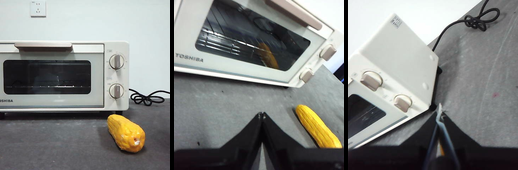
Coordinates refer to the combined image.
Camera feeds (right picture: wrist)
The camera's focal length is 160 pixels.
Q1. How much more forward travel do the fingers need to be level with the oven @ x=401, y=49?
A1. 242 millimeters.

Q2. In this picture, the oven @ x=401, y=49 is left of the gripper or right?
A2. Left.

